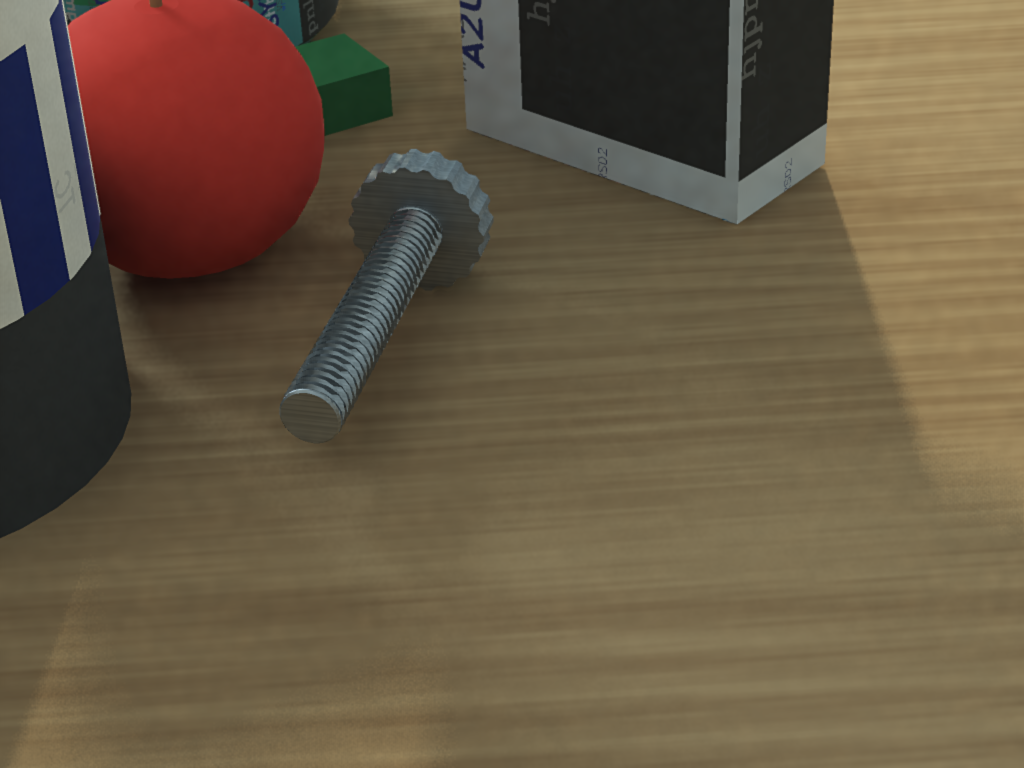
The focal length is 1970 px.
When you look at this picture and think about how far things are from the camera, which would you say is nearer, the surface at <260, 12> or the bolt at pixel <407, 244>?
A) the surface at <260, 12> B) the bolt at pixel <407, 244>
B) the bolt at pixel <407, 244>
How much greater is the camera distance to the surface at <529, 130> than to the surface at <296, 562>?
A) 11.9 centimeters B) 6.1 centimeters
A) 11.9 centimeters
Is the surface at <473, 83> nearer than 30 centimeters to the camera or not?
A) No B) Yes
A) No
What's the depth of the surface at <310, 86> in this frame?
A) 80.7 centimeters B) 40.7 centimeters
B) 40.7 centimeters
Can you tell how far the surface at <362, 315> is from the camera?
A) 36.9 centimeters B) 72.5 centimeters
A) 36.9 centimeters
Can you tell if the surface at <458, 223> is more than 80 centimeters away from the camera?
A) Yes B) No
B) No
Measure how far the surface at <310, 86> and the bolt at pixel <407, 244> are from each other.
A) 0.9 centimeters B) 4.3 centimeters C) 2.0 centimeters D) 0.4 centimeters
B) 4.3 centimeters
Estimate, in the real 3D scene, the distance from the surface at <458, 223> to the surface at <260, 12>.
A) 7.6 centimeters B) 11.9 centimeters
B) 11.9 centimeters
